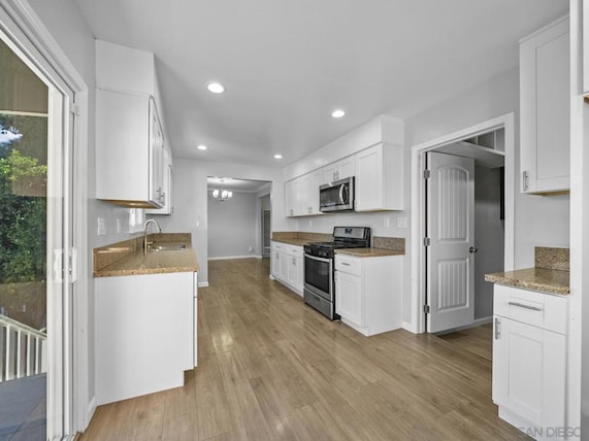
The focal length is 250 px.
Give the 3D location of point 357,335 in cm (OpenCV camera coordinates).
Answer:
(69, 129, 276)

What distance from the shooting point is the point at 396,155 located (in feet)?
9.76

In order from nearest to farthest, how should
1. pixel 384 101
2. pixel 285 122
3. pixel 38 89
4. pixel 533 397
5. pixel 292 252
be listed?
pixel 38 89
pixel 533 397
pixel 384 101
pixel 285 122
pixel 292 252

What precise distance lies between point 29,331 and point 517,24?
3.24 metres

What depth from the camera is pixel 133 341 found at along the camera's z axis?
1658 millimetres

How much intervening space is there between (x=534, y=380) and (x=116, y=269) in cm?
264

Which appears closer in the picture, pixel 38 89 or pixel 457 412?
pixel 38 89

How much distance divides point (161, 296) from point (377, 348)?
6.75 ft

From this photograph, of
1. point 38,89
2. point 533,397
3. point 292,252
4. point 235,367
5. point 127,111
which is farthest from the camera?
point 292,252

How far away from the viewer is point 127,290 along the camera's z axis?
165 centimetres

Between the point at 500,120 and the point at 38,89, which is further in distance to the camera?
the point at 500,120

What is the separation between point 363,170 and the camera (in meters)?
3.18

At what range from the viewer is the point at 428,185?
2.83 m

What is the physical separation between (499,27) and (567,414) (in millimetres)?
2216

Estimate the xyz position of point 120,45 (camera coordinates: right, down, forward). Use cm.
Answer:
(-124, -124, 169)

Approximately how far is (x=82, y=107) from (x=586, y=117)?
2.69m

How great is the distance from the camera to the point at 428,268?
9.23ft

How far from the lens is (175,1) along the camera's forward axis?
134 centimetres

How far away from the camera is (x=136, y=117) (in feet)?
5.64

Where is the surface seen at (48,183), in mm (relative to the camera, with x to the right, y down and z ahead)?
(-1290, -192, 1240)

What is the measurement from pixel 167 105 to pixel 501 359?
3.50 meters

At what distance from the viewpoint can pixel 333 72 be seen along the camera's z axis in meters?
2.06

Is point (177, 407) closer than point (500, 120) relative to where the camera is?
Yes
